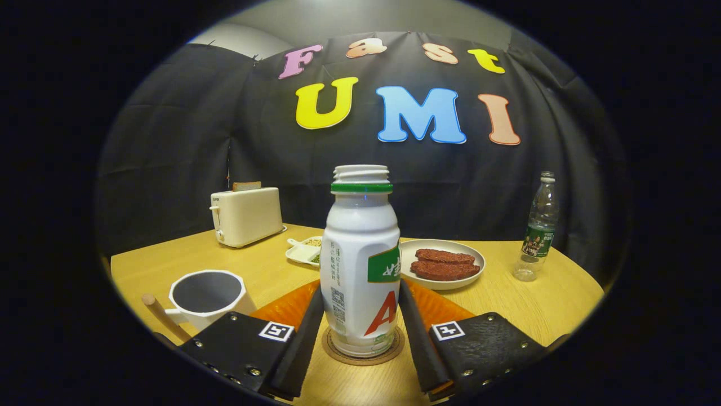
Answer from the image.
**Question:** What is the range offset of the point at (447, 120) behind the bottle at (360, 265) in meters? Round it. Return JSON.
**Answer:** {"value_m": 0.43}

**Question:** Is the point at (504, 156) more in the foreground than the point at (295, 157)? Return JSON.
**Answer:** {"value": true}

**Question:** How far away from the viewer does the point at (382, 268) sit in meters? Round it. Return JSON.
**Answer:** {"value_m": 0.10}

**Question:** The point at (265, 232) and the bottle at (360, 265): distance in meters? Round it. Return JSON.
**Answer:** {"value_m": 0.49}

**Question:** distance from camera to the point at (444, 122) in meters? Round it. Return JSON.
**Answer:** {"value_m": 0.53}

